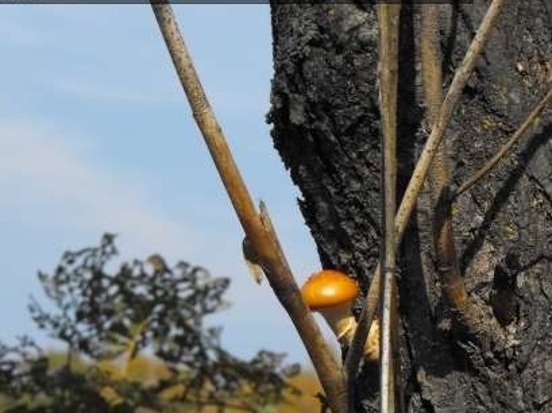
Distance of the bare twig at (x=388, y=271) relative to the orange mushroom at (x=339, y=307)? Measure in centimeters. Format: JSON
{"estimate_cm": 13}

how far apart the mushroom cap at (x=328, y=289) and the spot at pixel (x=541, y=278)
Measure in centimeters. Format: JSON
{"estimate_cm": 18}

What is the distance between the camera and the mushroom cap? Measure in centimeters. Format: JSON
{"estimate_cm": 137}

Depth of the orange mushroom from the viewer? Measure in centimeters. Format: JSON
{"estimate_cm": 139}

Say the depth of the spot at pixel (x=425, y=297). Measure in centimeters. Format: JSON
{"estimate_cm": 136}

